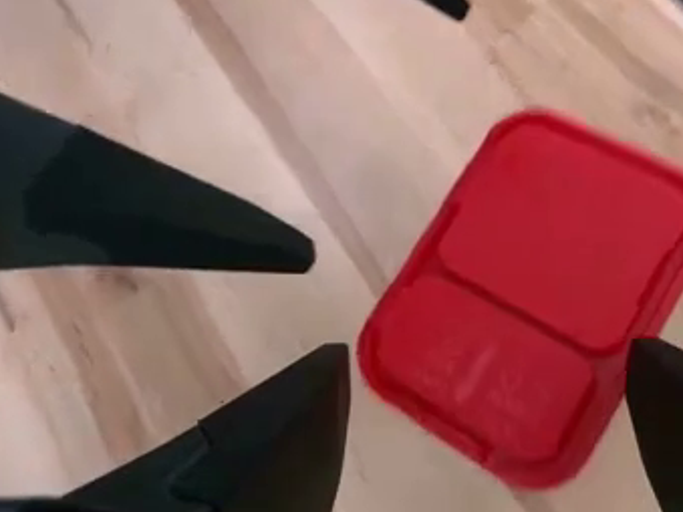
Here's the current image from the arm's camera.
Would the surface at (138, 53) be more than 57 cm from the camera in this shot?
no
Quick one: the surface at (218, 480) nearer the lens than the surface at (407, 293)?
yes
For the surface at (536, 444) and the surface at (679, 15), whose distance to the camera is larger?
the surface at (679, 15)
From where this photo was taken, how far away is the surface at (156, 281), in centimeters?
around 24.2 cm
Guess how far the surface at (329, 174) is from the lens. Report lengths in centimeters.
around 23.1 cm
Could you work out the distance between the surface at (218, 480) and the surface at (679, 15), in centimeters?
around 21.2 cm
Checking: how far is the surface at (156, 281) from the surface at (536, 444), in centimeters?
around 16.8 cm
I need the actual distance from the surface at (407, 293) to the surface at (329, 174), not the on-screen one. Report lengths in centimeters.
around 11.6 cm
